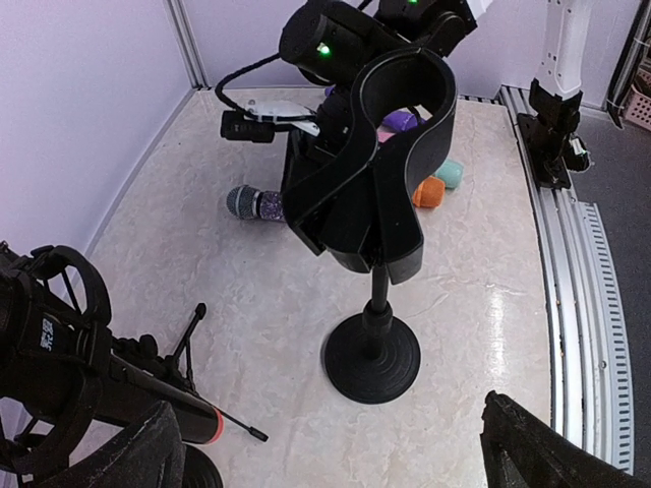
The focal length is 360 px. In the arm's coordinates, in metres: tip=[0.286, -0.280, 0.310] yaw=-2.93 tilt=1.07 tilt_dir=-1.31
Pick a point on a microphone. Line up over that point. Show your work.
Microphone: pixel (247, 203)
Going straight down, the gripper lands at: (358, 452)
Error right in the image ≈ -0.135 m
Error up in the image ≈ 0.316 m
Image right, in the arm's axes = (cos(yaw), sin(yaw)) = (cos(-2.93), sin(-2.93)) = (-0.978, -0.210)
Image up, in the arm's axes = (-sin(yaw), cos(yaw)) = (0.210, -0.978)
Move = error right · image right + error up · image up = -0.135 · (-0.978, -0.210) + 0.316 · (0.210, -0.978) = (0.198, -0.281) m
Target = tip + move = (0.286, -0.280) + (0.198, -0.281) = (0.484, -0.561) m
Distance to move = √(0.198² + (-0.281)²) = 0.344 m
Lined up to begin with (within 0.02 m)? 0.344 ≥ 0.02, so no
